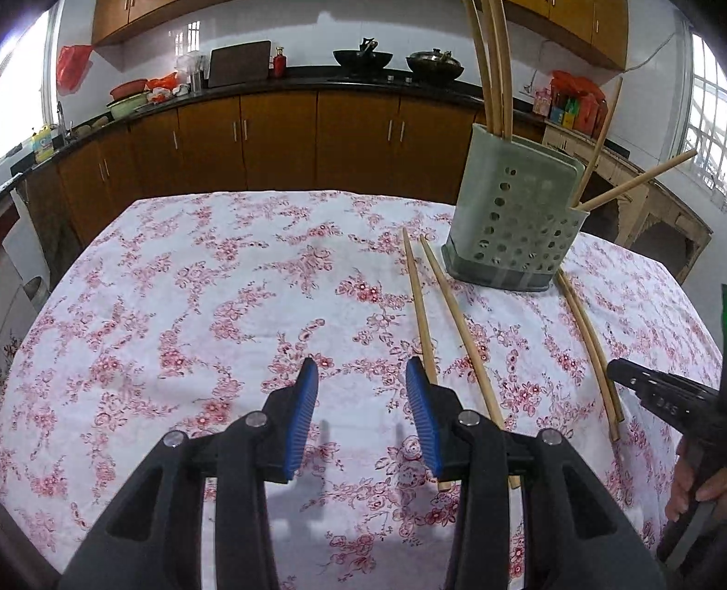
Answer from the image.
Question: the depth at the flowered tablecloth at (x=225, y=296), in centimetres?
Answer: approximately 22.8 centimetres

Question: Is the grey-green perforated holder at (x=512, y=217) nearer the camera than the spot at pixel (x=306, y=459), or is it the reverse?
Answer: the spot at pixel (x=306, y=459)

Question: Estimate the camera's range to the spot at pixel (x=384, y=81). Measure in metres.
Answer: approximately 1.109 metres

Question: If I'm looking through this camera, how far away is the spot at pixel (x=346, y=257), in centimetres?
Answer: approximately 28.0 centimetres

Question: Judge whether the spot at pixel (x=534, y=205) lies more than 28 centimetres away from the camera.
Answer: no

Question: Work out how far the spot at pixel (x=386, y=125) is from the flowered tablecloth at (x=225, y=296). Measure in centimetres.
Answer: approximately 126.5 centimetres

